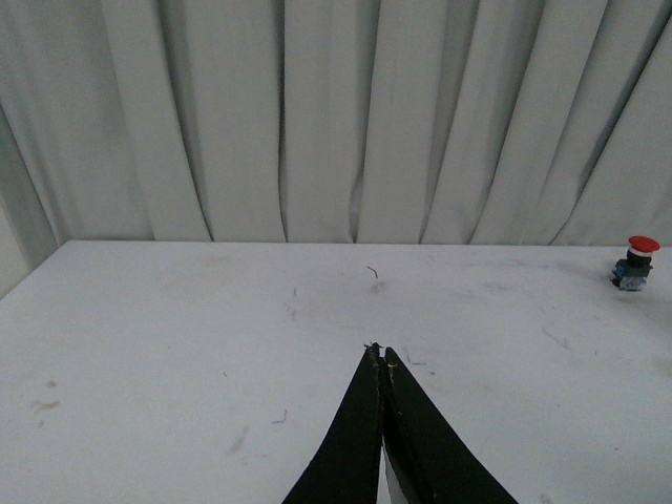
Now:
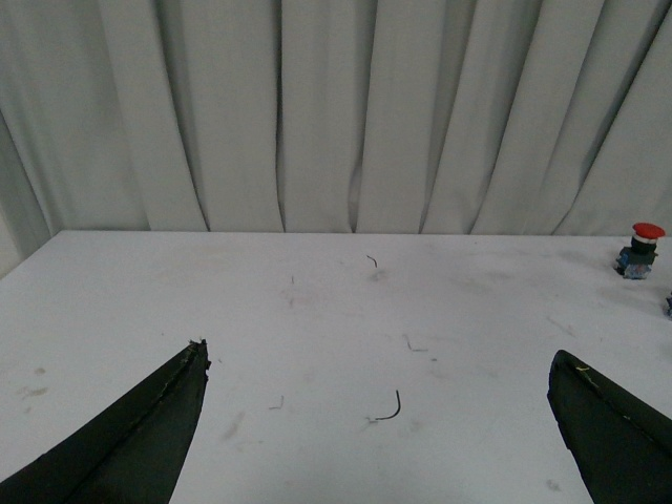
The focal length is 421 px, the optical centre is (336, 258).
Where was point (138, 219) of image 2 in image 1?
[142, 229]
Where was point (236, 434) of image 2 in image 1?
[241, 448]
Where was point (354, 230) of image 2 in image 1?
[355, 240]
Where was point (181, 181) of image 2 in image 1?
[185, 192]
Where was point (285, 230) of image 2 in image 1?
[287, 240]
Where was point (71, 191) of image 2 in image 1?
[78, 202]
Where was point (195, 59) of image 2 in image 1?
[199, 75]
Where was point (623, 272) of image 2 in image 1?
[618, 284]
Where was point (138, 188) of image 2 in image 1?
[142, 199]
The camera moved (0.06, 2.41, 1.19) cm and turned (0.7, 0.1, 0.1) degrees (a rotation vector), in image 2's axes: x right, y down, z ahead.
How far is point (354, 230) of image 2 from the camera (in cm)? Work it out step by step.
In image 1: (355, 240)
Lens distortion: small
Corrected for the turn = (355, 240) rotated by (-0.7, -0.1, -0.1) degrees = (354, 245)
Disparity in y = 245 - 230 = 15 px
Pixels from centre = 245 - 258 = -13 px
Depth = (focal length × move down - pixels from centre × move ahead) / disparity = (421 × 2.41 - (-13) × 1.19) / 15 = (1014.61 - (-15.47)) / 15 = 1030.08 / 15 = 68.7 cm
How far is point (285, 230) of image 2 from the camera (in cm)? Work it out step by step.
In image 1: (287, 240)
Lens distortion: small
Corrected for the turn = (287, 240) rotated by (-0.7, -0.1, -0.1) degrees = (286, 245)
Disparity in y = 245 - 230 = 15 px
Pixels from centre = 245 - 258 = -13 px
Depth = (focal length × move down - pixels from centre × move ahead) / disparity = (421 × 2.41 - (-13) × 1.19) / 15 = (1014.61 - (-15.47)) / 15 = 1030.08 / 15 = 68.7 cm
